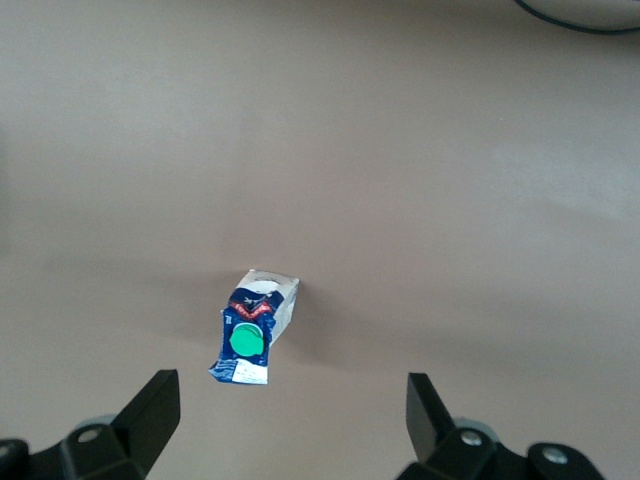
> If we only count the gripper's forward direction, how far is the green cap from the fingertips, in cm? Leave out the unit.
22.7
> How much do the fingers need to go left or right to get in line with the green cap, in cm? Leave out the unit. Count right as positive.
-6.4
